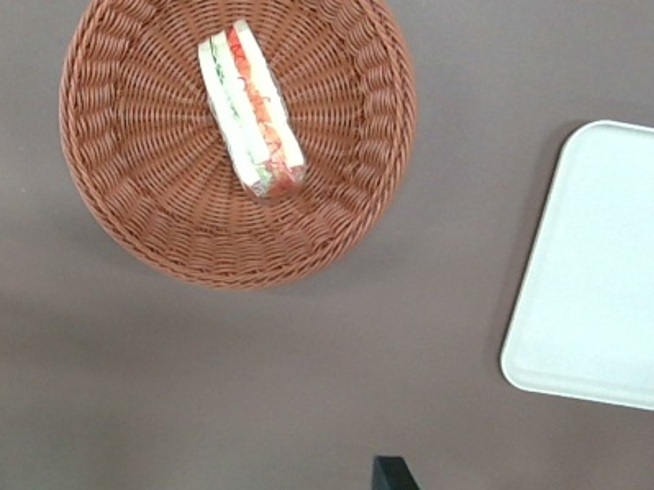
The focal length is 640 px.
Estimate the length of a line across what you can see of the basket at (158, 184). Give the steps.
True size ≈ 28.7 cm
Edge pixels: (61, 105), (413, 105)
Apparent size = 413 − 61 = 352 px
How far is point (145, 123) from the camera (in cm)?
56.8
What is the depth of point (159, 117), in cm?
56.5
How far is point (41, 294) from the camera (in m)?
0.62
